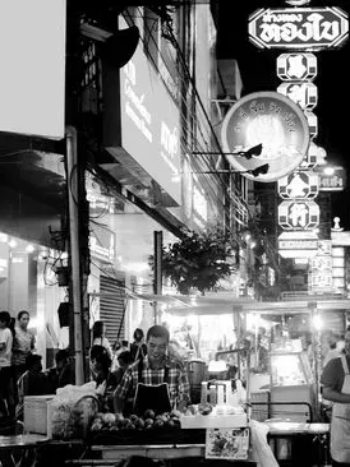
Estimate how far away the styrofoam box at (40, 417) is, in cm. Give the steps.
Endpoints: (39, 395), (39, 434)
True size: about 36.0 cm
Size in pixels = 434 - 395 = 39 px
Focal length: about 770 px
Distance = focal length * true size / size in pixels = 770 * 36.0 / 39 = 710.8 cm
